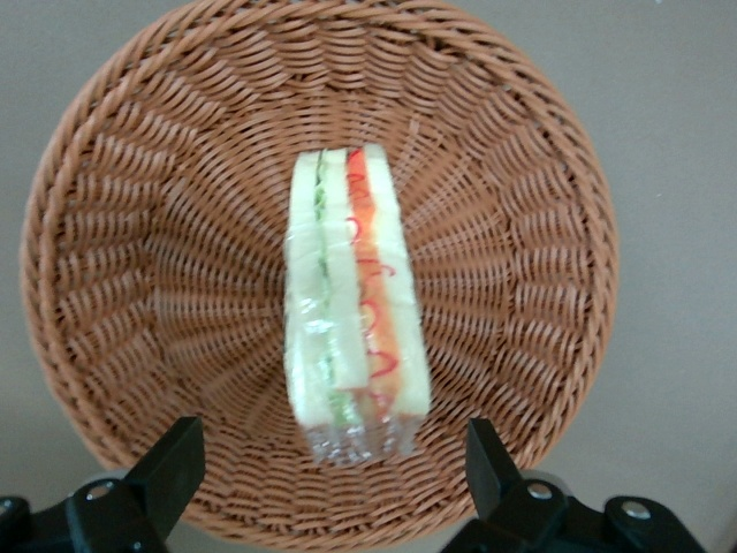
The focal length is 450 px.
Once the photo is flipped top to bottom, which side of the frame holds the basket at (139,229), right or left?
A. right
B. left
B. left
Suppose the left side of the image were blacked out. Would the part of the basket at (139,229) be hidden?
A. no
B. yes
B. yes
